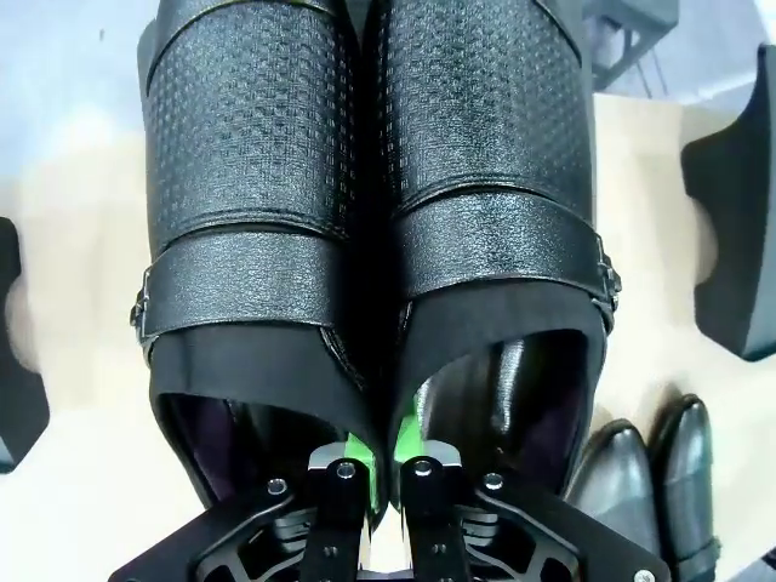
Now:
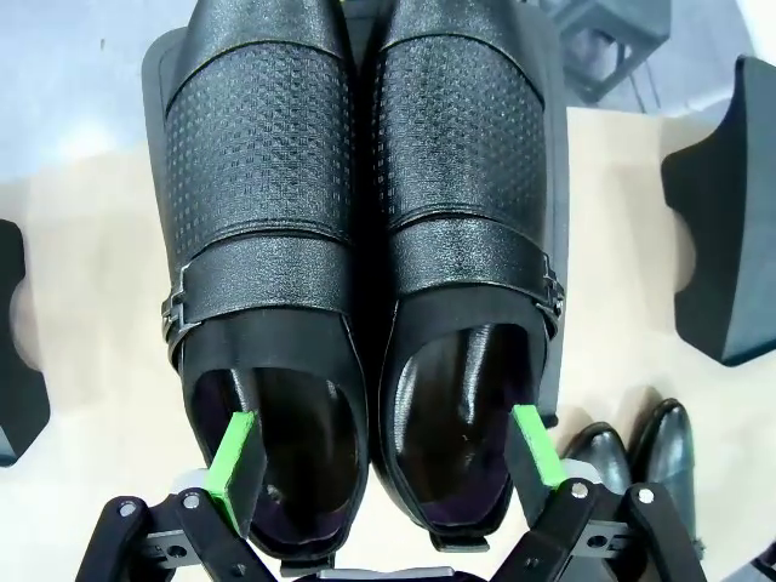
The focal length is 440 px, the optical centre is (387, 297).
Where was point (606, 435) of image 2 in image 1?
[627, 433]
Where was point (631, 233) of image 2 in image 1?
[651, 223]
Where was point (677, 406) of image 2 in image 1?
[697, 402]
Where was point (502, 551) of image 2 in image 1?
hidden
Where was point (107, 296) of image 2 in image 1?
[105, 293]
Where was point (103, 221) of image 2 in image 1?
[100, 215]
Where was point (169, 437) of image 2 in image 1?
hidden
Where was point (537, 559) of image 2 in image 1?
on the gripper
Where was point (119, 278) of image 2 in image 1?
[117, 274]
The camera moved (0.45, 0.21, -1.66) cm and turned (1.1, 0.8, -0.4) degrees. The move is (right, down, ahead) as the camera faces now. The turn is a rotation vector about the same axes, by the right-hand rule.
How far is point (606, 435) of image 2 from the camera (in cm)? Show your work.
Match in image 1: (627, 433)
Lens distortion: too large to triangulate
Depth: about 30.5 cm
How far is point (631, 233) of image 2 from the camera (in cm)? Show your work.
Match in image 1: (651, 223)
Lens distortion: too large to triangulate
Depth: about 33.1 cm
